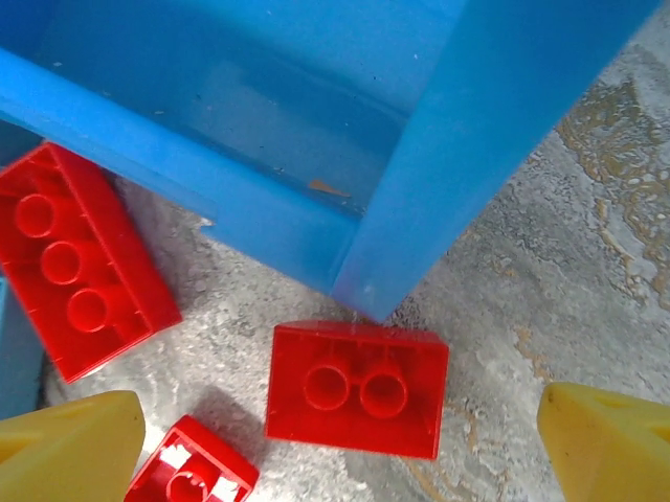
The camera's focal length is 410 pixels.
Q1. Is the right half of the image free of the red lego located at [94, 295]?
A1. Yes.

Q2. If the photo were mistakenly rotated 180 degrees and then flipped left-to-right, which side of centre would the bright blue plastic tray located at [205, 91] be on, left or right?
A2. Left.

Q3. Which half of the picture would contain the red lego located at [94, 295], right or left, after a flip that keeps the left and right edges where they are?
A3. Left.

